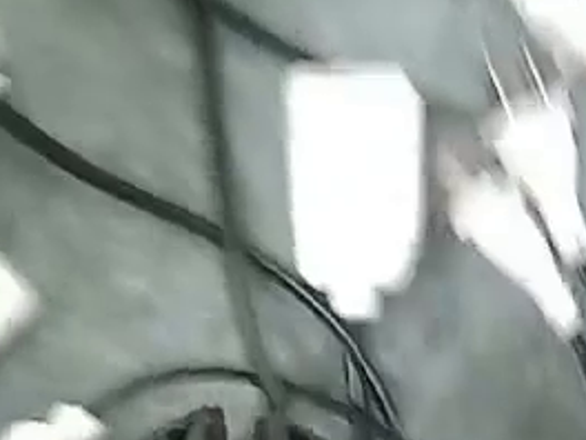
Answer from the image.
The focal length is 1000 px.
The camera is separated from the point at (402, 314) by 0.258 meters.
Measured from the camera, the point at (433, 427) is 0.255 meters away.
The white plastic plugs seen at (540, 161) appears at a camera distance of 0.258 meters.
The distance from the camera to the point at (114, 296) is 0.251 meters.
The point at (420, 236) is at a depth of 0.262 meters.
